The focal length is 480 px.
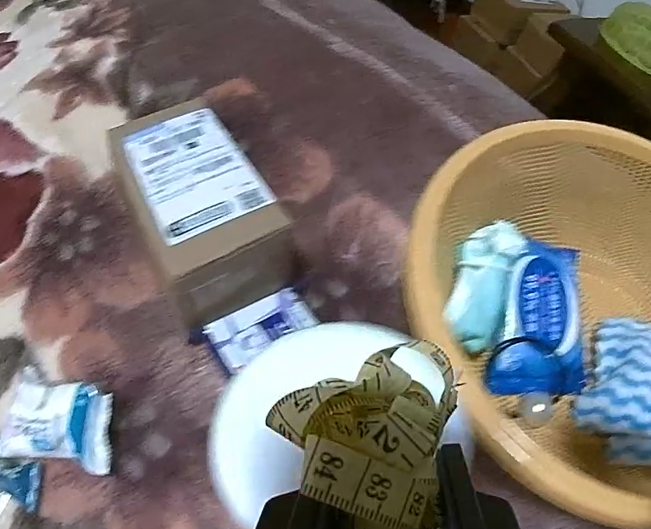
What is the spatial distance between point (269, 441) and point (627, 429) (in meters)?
0.229

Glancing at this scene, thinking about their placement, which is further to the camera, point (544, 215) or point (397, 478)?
point (544, 215)

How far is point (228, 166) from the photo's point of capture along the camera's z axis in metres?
0.336

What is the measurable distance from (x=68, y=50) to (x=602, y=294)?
2.200 ft

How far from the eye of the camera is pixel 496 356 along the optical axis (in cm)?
29.7

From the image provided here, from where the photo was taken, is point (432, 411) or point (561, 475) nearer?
point (432, 411)

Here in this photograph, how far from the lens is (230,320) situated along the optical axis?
0.321 m

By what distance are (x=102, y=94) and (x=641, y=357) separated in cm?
57.1

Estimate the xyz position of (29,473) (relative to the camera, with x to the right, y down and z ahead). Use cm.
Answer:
(-20.9, 13.0, 26.0)

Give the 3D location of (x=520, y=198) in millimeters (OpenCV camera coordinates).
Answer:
(139, -51, 327)

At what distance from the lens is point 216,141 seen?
0.352 meters

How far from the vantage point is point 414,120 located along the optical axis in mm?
435

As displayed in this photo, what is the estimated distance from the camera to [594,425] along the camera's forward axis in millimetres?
267

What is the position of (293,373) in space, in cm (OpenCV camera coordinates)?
(-1.3, 4.1, 18.0)

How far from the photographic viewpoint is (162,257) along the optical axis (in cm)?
28.6

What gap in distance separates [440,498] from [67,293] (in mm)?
350

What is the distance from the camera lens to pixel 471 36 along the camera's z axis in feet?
4.550

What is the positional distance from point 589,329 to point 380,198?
0.650ft

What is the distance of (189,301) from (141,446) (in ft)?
0.327

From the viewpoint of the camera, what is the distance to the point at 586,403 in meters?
0.272

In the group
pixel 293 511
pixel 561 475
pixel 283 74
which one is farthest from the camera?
pixel 283 74

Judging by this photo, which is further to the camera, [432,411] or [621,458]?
[621,458]

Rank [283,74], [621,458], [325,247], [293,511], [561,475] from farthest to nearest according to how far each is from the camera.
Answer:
[283,74], [325,247], [621,458], [561,475], [293,511]
